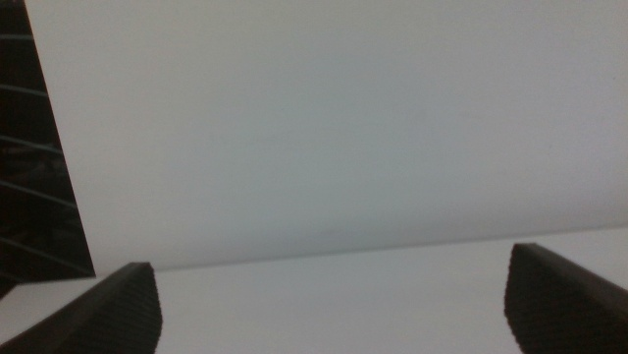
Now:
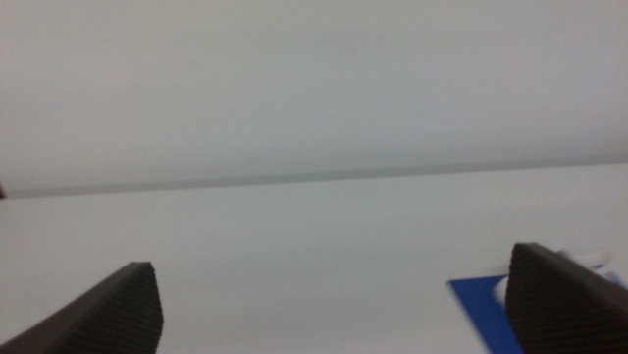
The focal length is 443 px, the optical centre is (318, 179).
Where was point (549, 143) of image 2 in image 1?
out of view
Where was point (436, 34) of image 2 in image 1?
[498, 91]
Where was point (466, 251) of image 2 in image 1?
hidden
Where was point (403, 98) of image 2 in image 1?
[472, 157]
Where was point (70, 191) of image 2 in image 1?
hidden
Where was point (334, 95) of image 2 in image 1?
[399, 158]
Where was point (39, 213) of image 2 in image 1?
hidden
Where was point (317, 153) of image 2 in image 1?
[386, 220]
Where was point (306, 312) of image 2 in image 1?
out of view
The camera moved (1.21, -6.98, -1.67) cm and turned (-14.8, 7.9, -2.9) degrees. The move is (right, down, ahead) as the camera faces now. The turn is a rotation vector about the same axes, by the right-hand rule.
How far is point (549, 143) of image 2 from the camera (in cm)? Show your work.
Match in image 1: out of view, so can't triangulate
Estimated depth ~ 73.3 cm
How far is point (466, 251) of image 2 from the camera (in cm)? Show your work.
Match in image 1: hidden, so can't triangulate
Estimated depth ~ 53.3 cm
